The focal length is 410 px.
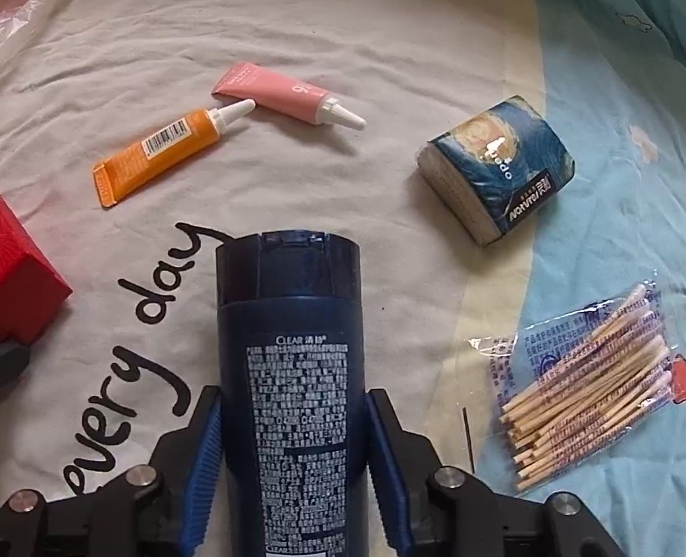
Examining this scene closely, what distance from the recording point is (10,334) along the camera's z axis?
0.10m

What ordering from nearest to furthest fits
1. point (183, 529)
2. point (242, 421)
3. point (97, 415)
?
1. point (183, 529)
2. point (242, 421)
3. point (97, 415)

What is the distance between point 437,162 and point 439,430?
0.10 metres

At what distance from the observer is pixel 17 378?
4.62 inches

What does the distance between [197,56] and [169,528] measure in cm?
20.2

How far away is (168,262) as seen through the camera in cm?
14.0

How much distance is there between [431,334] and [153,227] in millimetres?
112

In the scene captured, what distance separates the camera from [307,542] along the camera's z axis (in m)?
0.09

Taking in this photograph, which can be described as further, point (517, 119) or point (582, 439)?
point (517, 119)

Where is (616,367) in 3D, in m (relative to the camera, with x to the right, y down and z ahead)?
(0.115, 0.035, 0.137)

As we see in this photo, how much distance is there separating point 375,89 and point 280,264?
4.61 inches

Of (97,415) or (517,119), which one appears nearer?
(97,415)

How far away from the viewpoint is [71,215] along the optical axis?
0.14 meters

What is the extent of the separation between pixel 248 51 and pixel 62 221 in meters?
0.12

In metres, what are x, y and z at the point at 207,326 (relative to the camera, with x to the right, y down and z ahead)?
(-0.047, 0.016, 0.133)

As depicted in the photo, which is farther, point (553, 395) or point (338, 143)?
point (338, 143)

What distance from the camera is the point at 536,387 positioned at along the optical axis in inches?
5.29

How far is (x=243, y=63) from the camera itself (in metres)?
0.17

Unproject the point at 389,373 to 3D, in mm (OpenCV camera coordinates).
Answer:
(16, 32, 136)

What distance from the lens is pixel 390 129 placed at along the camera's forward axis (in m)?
0.17

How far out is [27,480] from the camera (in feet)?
0.35

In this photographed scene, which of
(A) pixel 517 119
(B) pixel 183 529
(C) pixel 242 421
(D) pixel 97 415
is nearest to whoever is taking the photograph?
(B) pixel 183 529

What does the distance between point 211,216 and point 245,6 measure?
0.14 m
